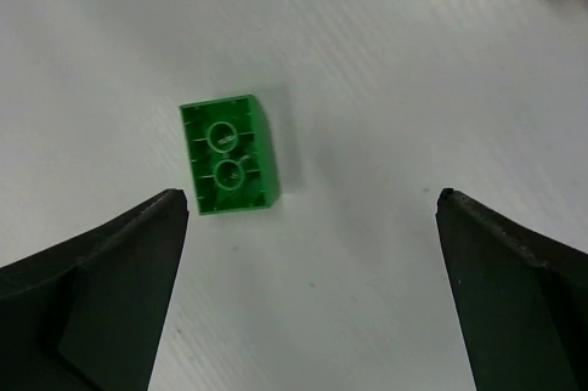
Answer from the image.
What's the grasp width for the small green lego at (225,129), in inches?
About 1.3 in.
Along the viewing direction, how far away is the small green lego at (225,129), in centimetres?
About 19.9 cm.
